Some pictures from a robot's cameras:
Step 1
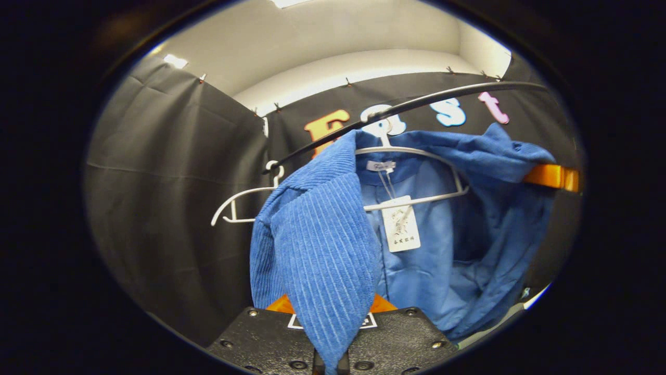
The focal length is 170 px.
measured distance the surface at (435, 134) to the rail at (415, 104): 0.071 metres
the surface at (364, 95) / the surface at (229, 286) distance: 1.265 metres
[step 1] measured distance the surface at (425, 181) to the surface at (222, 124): 0.912 metres
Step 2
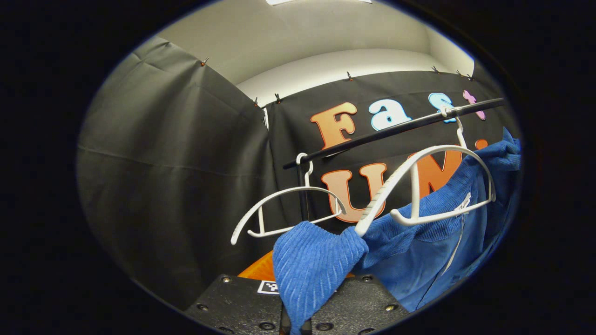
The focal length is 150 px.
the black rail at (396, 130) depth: 0.209 metres
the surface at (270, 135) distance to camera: 0.929 metres
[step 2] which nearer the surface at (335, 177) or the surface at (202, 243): the surface at (202, 243)
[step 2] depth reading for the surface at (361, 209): 0.617 metres
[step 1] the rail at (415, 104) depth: 0.218 metres
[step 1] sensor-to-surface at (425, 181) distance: 0.245 metres
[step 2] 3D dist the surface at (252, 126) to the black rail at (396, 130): 0.752 metres
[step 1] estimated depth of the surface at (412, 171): 0.258 metres
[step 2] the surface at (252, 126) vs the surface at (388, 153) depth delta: 0.201 metres
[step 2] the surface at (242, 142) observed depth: 0.674 metres
